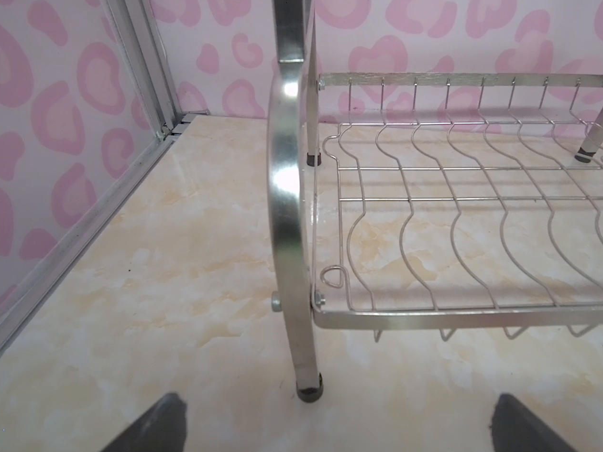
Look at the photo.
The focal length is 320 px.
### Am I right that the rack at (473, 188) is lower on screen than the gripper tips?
No

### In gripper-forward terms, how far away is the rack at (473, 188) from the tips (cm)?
~24.9 cm

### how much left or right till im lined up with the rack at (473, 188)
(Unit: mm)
Right by 146 mm

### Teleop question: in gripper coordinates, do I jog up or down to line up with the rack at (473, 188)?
Down

